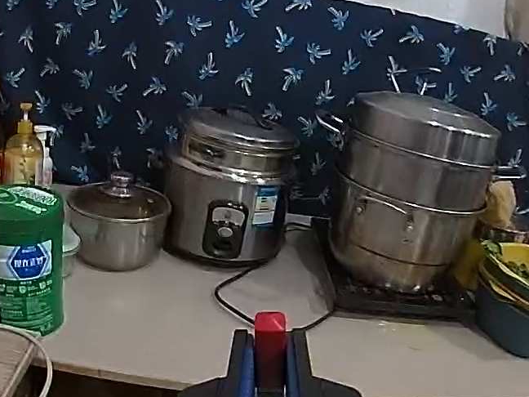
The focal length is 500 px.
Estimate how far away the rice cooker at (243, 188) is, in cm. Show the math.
True span: about 22.4 cm
Opposite edges: (166, 176), (287, 195)
Apparent span = sqrt((287 - 166)^2 + (195 - 176)^2) = 122 px
Distance from the camera = focal length * true span / apparent span = 500 * 22.4 / 122 = 91.8 cm
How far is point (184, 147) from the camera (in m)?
0.886
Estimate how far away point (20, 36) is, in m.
1.010
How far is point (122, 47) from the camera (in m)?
1.036
